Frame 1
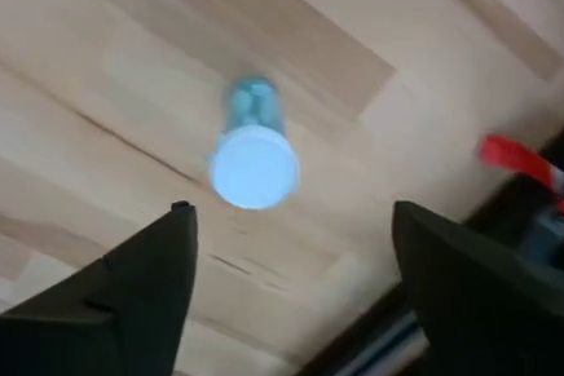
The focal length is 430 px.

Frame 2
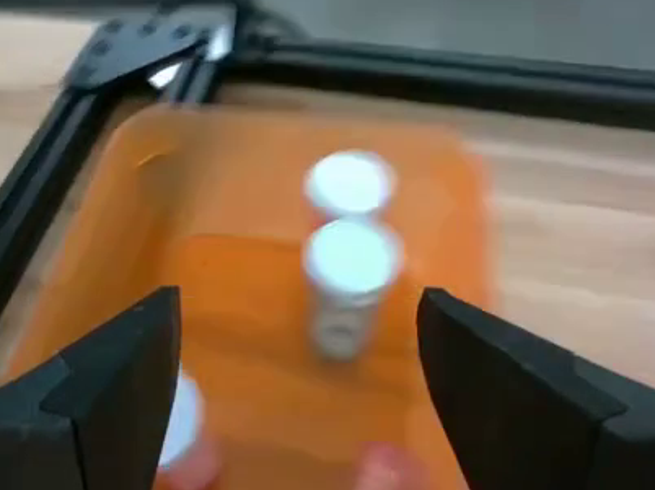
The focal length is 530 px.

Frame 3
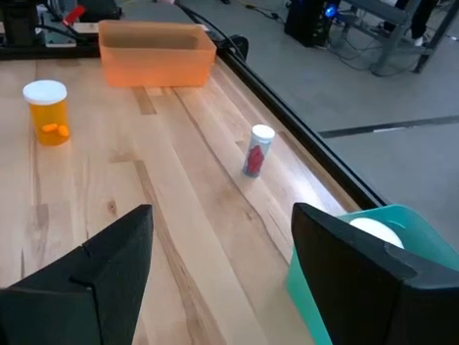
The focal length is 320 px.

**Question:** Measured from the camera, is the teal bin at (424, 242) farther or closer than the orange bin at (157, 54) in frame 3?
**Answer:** closer

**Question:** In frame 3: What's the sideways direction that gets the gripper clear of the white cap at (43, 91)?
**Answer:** right

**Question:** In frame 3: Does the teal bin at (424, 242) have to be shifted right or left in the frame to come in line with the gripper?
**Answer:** left

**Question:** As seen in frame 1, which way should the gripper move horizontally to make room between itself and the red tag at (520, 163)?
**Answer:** left

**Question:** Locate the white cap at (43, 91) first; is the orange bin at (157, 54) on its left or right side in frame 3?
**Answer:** right

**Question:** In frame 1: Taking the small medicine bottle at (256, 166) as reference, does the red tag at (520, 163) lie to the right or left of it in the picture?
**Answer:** right

